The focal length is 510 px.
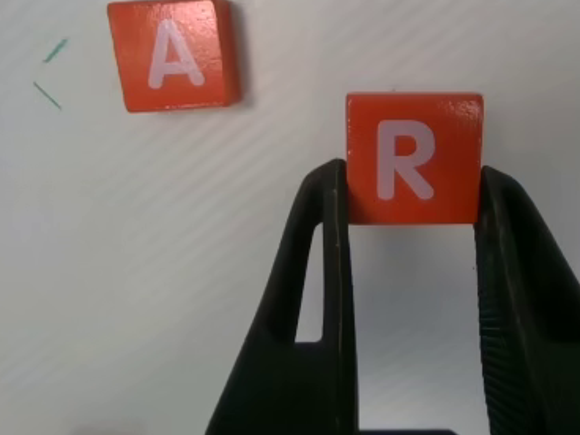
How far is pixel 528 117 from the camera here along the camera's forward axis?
147mm

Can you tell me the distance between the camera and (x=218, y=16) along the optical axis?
138 mm

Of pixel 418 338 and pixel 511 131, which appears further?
pixel 418 338

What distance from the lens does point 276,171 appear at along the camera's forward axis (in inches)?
6.45

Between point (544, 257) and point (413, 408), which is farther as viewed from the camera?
point (413, 408)

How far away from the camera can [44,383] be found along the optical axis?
200mm

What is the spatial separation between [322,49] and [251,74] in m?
0.023

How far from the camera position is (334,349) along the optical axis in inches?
3.10

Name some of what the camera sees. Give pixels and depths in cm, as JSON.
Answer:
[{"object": "tile", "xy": [174, 52], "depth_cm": 14.2}]

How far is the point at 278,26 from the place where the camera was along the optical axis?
0.493 feet

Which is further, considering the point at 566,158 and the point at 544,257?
the point at 566,158

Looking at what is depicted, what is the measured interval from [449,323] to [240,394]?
4.56 inches

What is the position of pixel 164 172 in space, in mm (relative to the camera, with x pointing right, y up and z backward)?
(-39, 14, -169)

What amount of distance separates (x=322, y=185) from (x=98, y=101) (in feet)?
0.290

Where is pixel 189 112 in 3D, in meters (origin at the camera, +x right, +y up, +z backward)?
(-0.030, 0.032, -0.162)

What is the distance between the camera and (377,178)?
0.362ft

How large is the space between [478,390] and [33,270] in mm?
160

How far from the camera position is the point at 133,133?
167 mm
